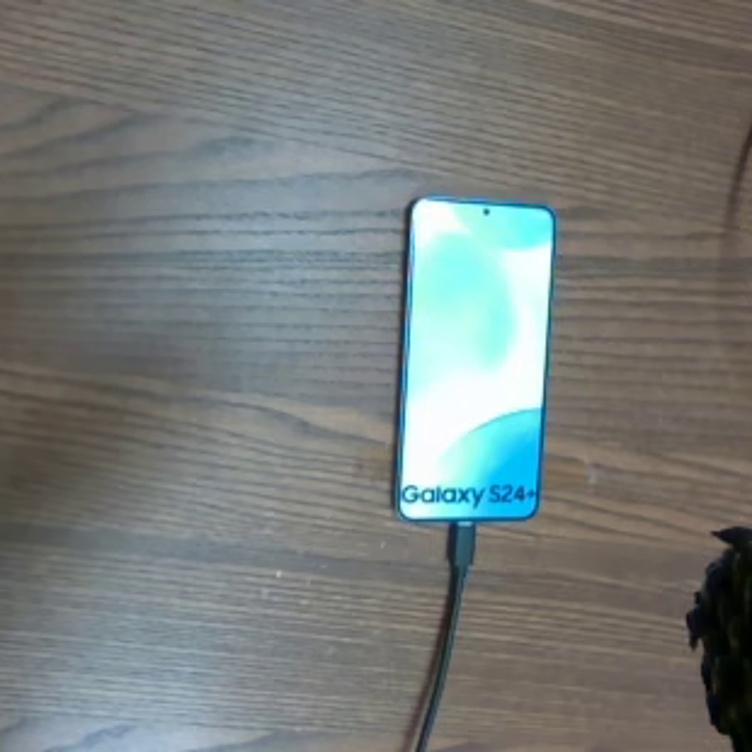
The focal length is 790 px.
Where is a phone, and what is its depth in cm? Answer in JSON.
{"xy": [481, 243], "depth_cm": 38.1}
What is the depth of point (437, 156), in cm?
38.5
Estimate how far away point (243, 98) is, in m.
0.366
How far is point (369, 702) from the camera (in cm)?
39.4
